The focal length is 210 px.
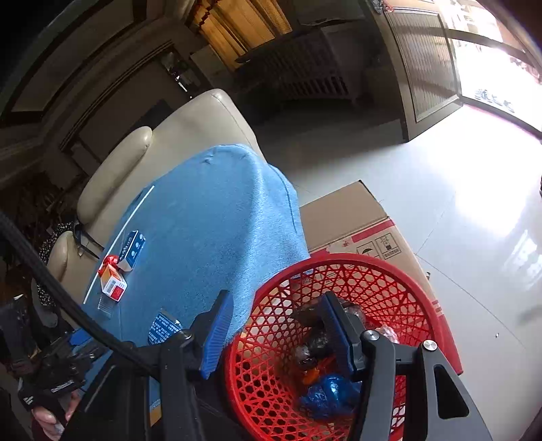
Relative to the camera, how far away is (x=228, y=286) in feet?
0.739

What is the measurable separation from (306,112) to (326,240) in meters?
2.063

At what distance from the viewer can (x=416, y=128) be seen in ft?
3.163

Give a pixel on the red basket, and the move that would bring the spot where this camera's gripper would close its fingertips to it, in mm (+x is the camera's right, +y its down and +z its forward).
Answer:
[342,271], offset (82, 3, 115)

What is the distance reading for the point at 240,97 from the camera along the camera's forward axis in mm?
2060

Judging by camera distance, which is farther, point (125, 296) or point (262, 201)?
point (125, 296)

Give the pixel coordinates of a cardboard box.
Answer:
(352,217)

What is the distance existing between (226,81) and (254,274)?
4695mm

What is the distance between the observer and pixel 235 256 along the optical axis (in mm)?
247

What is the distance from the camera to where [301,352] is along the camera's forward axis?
23.8 cm

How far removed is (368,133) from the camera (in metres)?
1.250

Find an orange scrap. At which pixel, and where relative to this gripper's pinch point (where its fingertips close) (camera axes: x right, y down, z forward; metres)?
(312, 373), offset (0.054, 0.161, 0.129)

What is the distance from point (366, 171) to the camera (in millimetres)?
1068

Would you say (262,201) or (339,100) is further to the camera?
(339,100)

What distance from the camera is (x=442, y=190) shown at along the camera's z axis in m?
0.748

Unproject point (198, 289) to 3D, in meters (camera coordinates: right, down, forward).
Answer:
(-0.096, 0.063, 0.247)

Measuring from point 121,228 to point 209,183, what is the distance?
0.536m

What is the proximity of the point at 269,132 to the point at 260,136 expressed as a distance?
0.113m

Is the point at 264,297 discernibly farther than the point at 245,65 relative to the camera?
No

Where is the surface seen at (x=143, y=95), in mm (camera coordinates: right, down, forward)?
(-2784, -3051, 2967)

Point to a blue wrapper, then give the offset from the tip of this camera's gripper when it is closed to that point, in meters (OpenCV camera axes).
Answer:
(330, 395), offset (0.068, 0.155, 0.067)
